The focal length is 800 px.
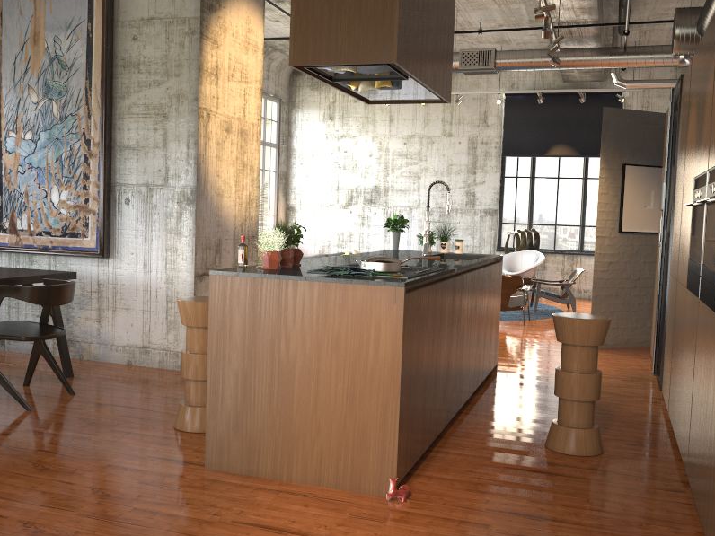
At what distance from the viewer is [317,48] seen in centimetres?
469

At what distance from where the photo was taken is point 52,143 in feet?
27.1

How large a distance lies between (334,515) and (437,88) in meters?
3.01

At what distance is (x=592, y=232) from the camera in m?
17.6

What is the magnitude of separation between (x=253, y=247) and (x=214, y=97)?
1.89m

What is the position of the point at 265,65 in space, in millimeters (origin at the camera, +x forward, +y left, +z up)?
(17982, 2088, 4577)

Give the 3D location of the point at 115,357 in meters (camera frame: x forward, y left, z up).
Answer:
(8.22, 2.53, -0.94)

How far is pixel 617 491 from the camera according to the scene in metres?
4.94

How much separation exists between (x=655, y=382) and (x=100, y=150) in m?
6.21

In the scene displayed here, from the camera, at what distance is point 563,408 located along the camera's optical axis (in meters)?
5.76

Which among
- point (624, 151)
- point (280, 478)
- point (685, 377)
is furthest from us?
point (624, 151)

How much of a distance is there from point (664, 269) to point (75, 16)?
6.52 metres

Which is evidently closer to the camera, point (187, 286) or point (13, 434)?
point (13, 434)

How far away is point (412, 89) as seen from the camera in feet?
18.3

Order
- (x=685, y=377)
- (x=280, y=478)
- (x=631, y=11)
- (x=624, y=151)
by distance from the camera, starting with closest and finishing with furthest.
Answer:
1. (x=280, y=478)
2. (x=685, y=377)
3. (x=624, y=151)
4. (x=631, y=11)

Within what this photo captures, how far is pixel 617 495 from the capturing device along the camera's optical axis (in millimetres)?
4877

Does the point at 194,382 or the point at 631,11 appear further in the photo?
the point at 631,11

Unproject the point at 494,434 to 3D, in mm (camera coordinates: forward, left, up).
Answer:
(6131, -1045, -1271)

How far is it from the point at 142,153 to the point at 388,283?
4.35 metres

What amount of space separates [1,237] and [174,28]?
9.81 ft

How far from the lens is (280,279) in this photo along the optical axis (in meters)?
4.77

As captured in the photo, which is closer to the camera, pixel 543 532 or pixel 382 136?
pixel 543 532

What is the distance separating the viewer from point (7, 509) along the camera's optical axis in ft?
13.7
